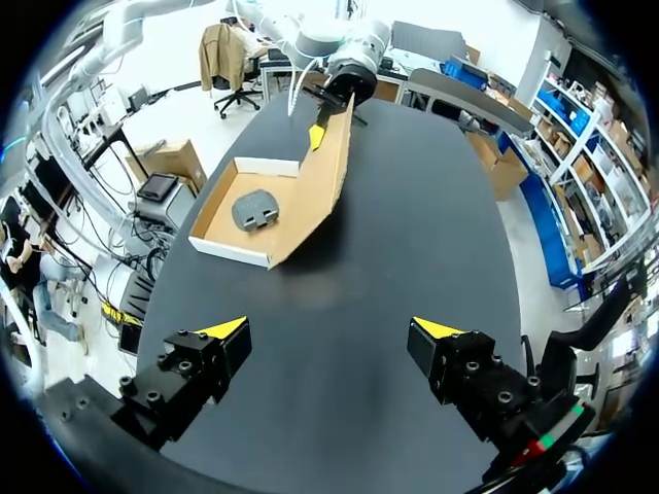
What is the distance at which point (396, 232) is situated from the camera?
369 millimetres

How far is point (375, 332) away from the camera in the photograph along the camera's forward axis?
11.22 inches

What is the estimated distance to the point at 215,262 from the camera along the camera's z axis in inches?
12.36

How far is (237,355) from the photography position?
0.086 metres

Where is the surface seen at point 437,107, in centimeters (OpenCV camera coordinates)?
(114.2, -152.7, 179.8)

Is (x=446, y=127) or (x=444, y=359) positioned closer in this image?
(x=444, y=359)

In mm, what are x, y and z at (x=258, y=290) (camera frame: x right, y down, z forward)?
(-107, 63, 301)

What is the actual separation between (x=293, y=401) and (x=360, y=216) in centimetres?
31.4

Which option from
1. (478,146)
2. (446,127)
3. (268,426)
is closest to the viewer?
(268,426)

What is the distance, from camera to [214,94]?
2.257 m

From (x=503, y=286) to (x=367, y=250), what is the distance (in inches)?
11.72

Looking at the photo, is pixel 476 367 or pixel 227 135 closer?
pixel 476 367

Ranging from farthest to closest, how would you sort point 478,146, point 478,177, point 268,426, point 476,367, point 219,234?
point 478,146
point 478,177
point 219,234
point 268,426
point 476,367

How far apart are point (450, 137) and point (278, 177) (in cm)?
57.5

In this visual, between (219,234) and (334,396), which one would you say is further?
(219,234)

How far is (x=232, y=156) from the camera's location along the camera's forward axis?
1.433 ft

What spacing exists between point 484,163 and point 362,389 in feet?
5.905

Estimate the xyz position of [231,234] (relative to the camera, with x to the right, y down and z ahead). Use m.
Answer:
(-0.172, -0.023, 0.342)

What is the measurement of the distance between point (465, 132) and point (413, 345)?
2146mm

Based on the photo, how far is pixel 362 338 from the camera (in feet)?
0.920

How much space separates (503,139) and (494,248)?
8.028 ft

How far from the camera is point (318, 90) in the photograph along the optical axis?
29.2 centimetres

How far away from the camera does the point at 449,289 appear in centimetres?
32.4
